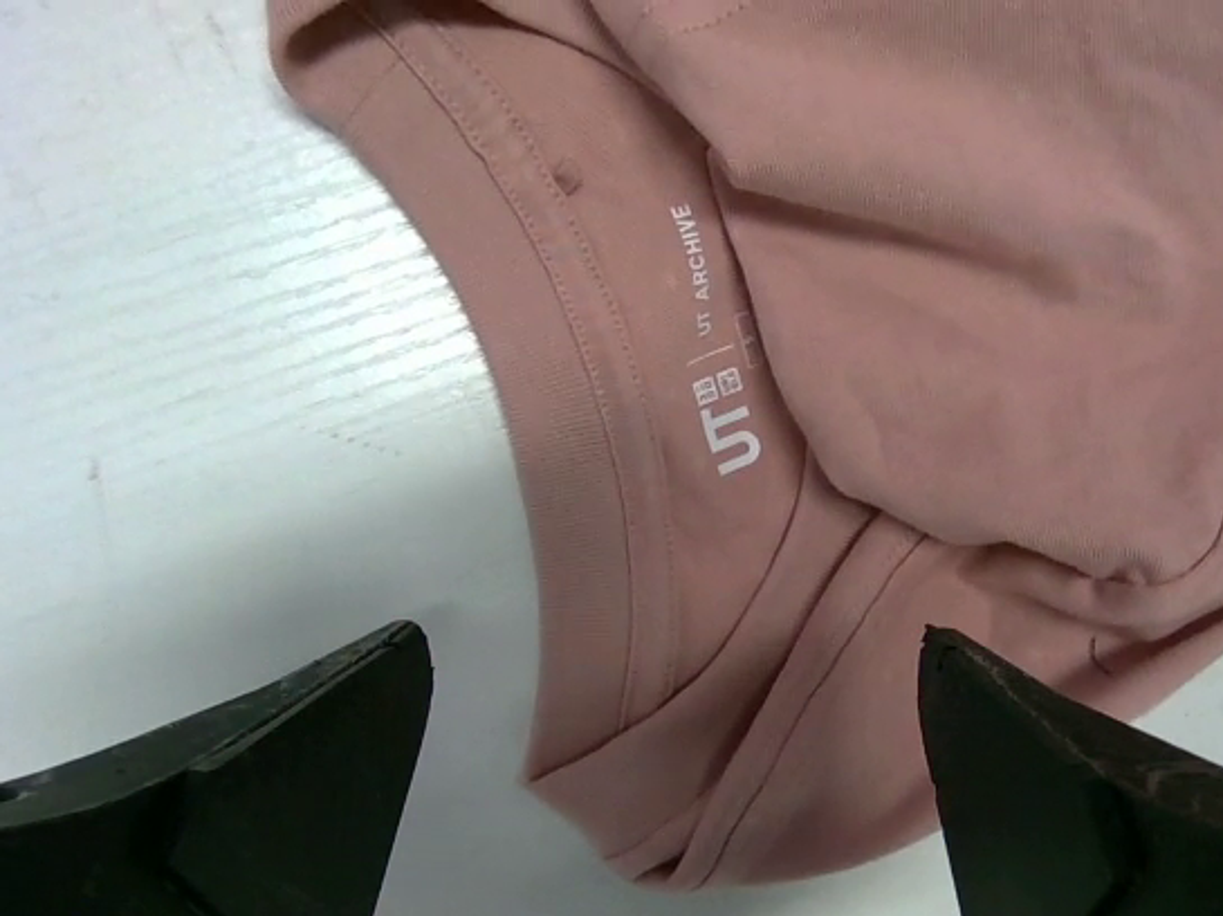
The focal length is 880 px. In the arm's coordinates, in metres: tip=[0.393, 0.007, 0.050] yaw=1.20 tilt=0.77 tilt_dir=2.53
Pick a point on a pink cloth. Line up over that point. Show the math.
Pink cloth: pixel (1080, 268)
Spot straight below the gripper: (640, 606)
Gap right in the image: about 0.090 m
Gap up in the image: about 0.068 m
Image right, in the arm's axes = (cos(yaw), sin(yaw)) = (cos(1.20), sin(1.20)) = (0.362, 0.932)
Image up, in the arm's axes = (-sin(yaw), cos(yaw)) = (-0.932, 0.362)
Move = gap right * image right + gap up * image up = 0.090 * (0.362, 0.932) + 0.068 * (-0.932, 0.362) = (-0.031, 0.108) m
New position = tip + move = (0.393, 0.007) + (-0.031, 0.108) = (0.362, 0.115) m
Length of the move = sqrt((-0.031)^2 + 0.108^2) = 0.112 m
Lined up before the move (within 0.02 m)? 0.112 >= 0.02, so no
